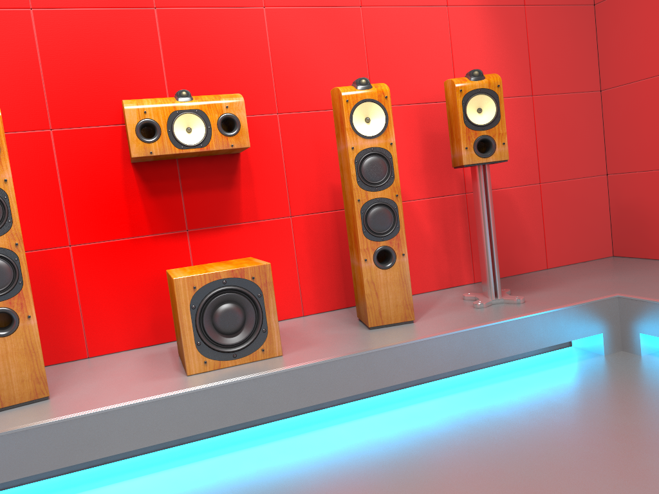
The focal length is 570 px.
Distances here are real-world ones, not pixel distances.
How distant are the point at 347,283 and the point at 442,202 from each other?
0.69 metres

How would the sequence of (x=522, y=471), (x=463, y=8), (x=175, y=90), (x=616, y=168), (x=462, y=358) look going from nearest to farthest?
(x=522, y=471) < (x=462, y=358) < (x=175, y=90) < (x=463, y=8) < (x=616, y=168)

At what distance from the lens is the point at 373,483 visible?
64.7 inches

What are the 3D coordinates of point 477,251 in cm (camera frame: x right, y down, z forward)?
(82, 3, 317)

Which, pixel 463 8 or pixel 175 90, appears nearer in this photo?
pixel 175 90

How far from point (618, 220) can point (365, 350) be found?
214cm

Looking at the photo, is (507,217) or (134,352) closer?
(134,352)

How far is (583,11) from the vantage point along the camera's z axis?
333 centimetres

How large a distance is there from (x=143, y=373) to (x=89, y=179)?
90 cm

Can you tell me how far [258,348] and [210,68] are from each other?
4.36 feet

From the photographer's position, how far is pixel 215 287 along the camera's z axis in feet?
6.81

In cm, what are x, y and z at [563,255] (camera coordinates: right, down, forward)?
(138, 5, 337)

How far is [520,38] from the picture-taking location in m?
3.19

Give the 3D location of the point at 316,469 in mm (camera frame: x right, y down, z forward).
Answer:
(-41, 690, 1766)

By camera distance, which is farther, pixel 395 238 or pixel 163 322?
pixel 163 322

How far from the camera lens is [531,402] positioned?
208 centimetres

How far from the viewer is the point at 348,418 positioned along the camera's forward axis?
84.0 inches

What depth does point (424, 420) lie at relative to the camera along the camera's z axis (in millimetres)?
2029

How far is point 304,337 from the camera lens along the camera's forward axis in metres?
2.42

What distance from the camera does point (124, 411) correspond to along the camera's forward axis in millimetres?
1820

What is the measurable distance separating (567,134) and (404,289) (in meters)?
1.65

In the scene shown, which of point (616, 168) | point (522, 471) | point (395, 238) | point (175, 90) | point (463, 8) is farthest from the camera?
point (616, 168)

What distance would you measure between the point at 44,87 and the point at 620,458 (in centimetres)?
252
